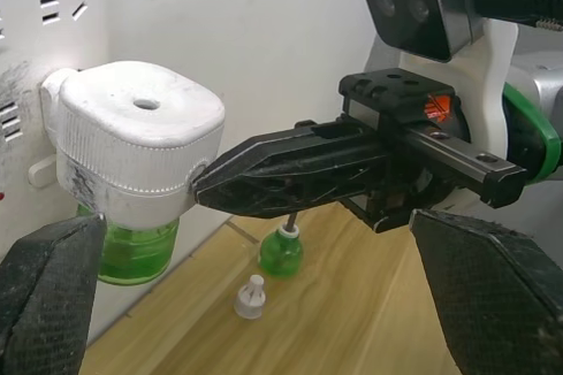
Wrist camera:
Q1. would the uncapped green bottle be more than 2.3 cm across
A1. yes

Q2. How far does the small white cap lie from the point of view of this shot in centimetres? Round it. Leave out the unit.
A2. 39

